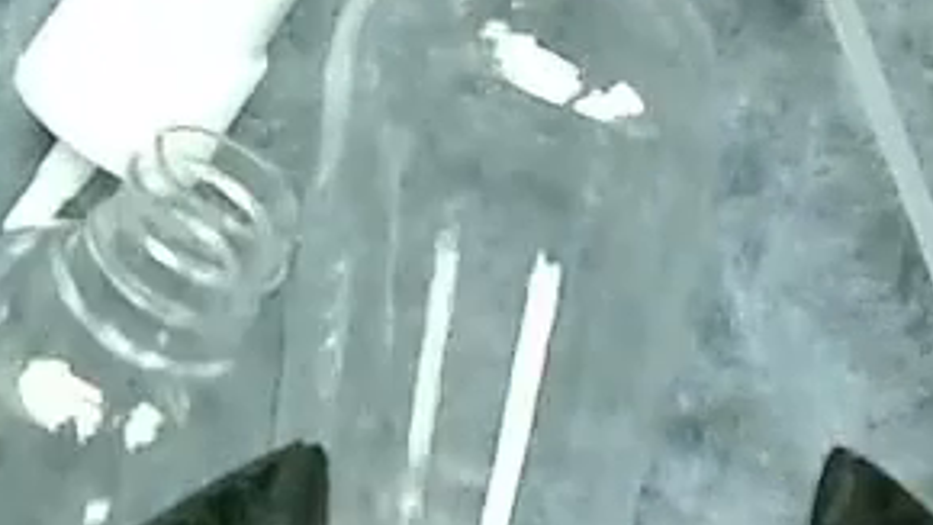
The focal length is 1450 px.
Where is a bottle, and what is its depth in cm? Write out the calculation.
Position in the image: (506, 230)
Endpoints: (299, 271), (680, 331)
Size in the image = sqrt((680 - 299)**2 + (331 - 271)**2) = 386 px
Physical size ~ 4.7 cm
Distance = focal length * physical size / size in the image = 1450 * 4.7 / 386 = 17.7 cm
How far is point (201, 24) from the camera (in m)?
0.152
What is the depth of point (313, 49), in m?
0.167
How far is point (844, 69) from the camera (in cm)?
16.6
